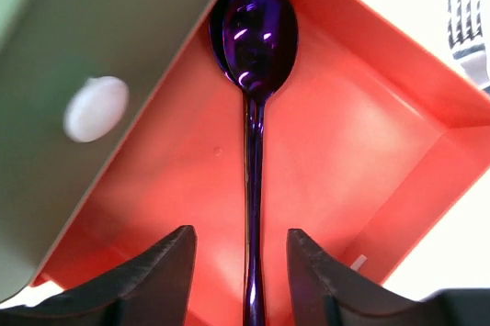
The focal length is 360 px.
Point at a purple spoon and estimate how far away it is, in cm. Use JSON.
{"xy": [254, 151], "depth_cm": 20.5}
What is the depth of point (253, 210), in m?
0.210
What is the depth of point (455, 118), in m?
0.183
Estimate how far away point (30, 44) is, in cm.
7.5
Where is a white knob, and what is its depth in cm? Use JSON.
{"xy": [96, 108], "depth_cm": 10.0}
